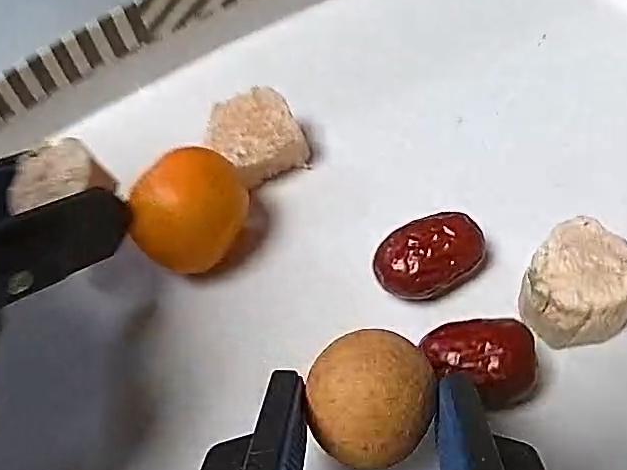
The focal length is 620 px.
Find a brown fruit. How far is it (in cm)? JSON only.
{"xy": [367, 389], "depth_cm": 10.8}
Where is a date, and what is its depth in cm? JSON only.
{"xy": [429, 253], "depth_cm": 14.9}
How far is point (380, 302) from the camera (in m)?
0.159
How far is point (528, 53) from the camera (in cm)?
20.8
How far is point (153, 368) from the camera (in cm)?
15.8
